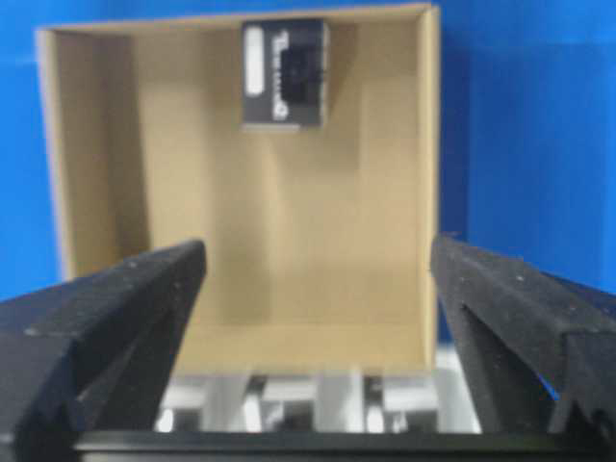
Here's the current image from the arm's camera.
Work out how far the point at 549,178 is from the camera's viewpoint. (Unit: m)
0.395 m.
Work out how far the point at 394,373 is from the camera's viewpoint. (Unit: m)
0.396 m.
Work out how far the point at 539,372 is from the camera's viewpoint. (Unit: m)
0.107 m.
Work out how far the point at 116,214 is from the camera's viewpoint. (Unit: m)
0.423 m.
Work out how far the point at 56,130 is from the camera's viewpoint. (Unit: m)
0.352 m.
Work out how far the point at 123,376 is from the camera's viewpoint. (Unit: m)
0.125 m.
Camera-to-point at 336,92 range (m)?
0.391 m.
